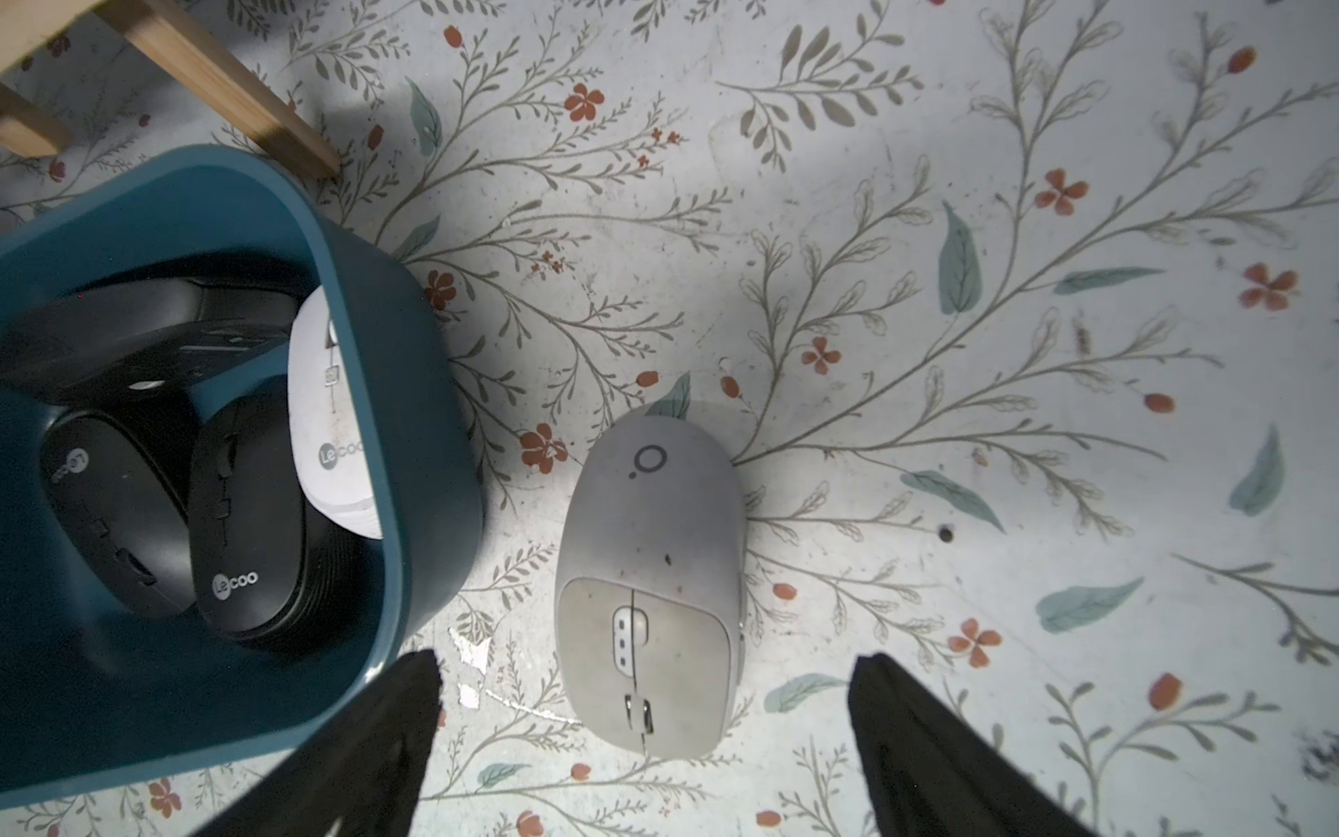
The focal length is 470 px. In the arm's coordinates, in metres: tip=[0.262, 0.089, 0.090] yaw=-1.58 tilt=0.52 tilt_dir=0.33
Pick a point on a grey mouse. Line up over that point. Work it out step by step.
Grey mouse: at (648, 600)
Going straight down, the gripper lands at: (682, 600)
Offset right in the picture: about -0.010 m
Offset up in the picture: about -0.001 m
Picture right, in the arm's axes = (cos(yaw), sin(yaw)) = (cos(-1.58), sin(-1.58)) = (-0.009, -1.000)
Picture up, in the arm's axes = (-sin(yaw), cos(yaw)) = (1.000, -0.009)
Move = offset right * picture right + offset up * picture up = -0.010 * (-0.009, -1.000) + (-0.001) * (1.000, -0.009) = (-0.001, 0.010) m
Target = tip + move = (0.262, 0.089) + (-0.001, 0.010) = (0.261, 0.099) m
Distance to move = sqrt((-0.001)^2 + 0.010^2) = 0.010 m
Already lined up (within 0.02 m)? 0.010 < 0.02, so yes
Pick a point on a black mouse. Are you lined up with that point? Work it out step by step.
Black mouse: at (272, 556)
Going straight down, the gripper lands at: (682, 600)
Offset right in the picture: about -0.155 m
Offset up in the picture: about 0.001 m
Picture right, in the arm's axes = (cos(yaw), sin(yaw)) = (cos(-1.58), sin(-1.58)) = (-0.009, -1.000)
Picture up, in the arm's axes = (-sin(yaw), cos(yaw)) = (1.000, -0.009)
Move = offset right * picture right + offset up * picture up = -0.155 * (-0.009, -1.000) + 0.001 * (1.000, -0.009) = (0.002, 0.155) m
Target = tip + move = (0.262, 0.089) + (0.002, 0.155) = (0.264, 0.244) m
Distance to move = sqrt(0.002^2 + 0.155^2) = 0.155 m
Lined up (within 0.02 m)? 0.155 >= 0.02, so no
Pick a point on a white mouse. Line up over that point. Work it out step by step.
White mouse: at (323, 423)
Going straight down, the gripper lands at: (682, 600)
Offset right in the picture: about -0.129 m
Offset up in the picture: about 0.047 m
Picture right, in the arm's axes = (cos(yaw), sin(yaw)) = (cos(-1.58), sin(-1.58)) = (-0.009, -1.000)
Picture up, in the arm's axes = (-sin(yaw), cos(yaw)) = (1.000, -0.009)
Move = offset right * picture right + offset up * picture up = -0.129 * (-0.009, -1.000) + 0.047 * (1.000, -0.009) = (0.048, 0.129) m
Target = tip + move = (0.262, 0.089) + (0.048, 0.129) = (0.310, 0.218) m
Distance to move = sqrt(0.048^2 + 0.129^2) = 0.138 m
Already lined up (within 0.02 m)? 0.138 >= 0.02, so no
